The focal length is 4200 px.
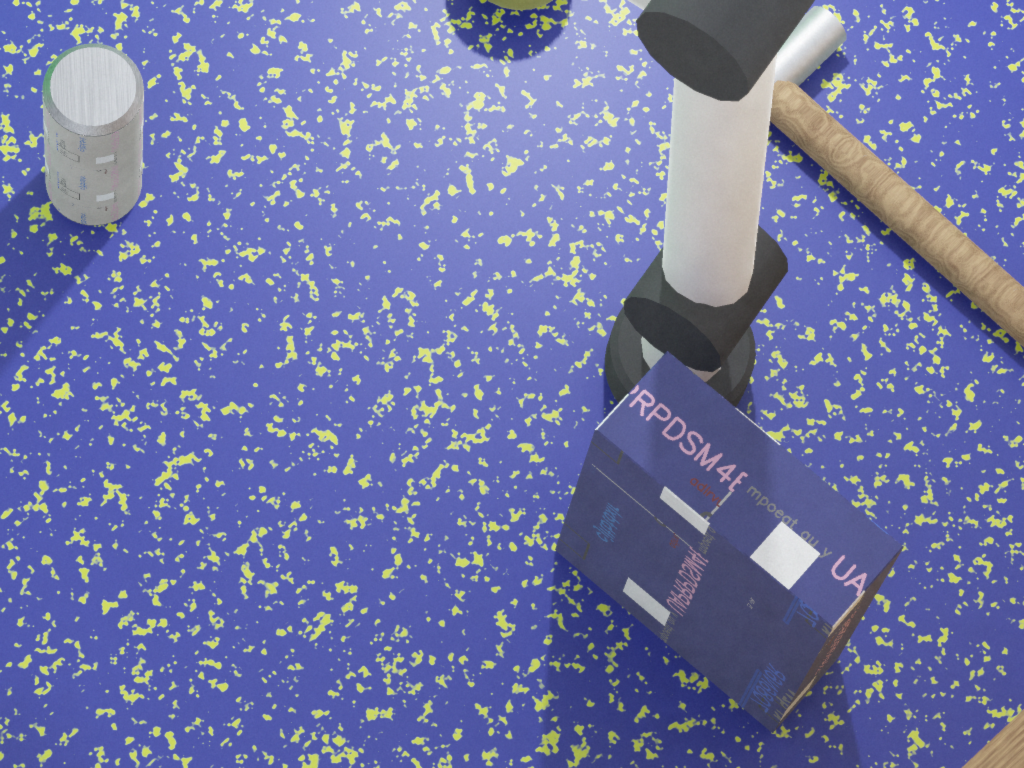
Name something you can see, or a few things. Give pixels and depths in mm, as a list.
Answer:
- hammer [883, 179]: 2346 mm

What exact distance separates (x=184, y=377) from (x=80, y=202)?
0.111m

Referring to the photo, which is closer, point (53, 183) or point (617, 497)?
point (617, 497)

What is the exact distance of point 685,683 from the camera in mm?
2263

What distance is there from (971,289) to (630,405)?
313 millimetres

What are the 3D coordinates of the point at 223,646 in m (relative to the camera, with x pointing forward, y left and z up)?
(2.247, 0.154, -0.140)

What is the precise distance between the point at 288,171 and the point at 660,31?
475 mm

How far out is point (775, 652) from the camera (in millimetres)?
2157

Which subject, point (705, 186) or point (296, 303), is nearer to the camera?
point (705, 186)

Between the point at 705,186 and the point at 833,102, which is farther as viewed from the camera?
the point at 833,102

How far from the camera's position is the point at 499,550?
7.478 ft

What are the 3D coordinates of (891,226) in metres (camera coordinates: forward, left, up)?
(2.350, -0.212, 0.088)

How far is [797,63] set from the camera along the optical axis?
2.366 metres

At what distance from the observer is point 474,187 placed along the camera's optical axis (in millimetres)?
2350

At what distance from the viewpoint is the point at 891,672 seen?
227.6cm

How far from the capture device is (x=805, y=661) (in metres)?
2.135

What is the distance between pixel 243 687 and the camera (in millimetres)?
2240

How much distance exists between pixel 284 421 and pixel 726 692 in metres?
0.282
